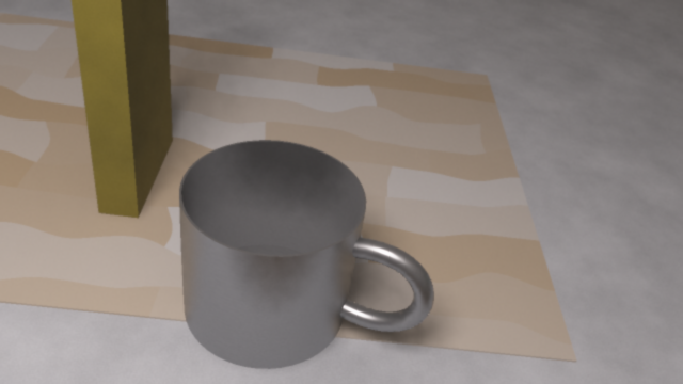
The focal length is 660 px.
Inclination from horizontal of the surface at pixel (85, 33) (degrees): 90
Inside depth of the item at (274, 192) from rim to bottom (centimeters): 7.4
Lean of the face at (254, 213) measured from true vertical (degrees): 1
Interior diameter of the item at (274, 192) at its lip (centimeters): 8.6
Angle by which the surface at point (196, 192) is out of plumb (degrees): 0
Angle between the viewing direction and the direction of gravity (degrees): 52
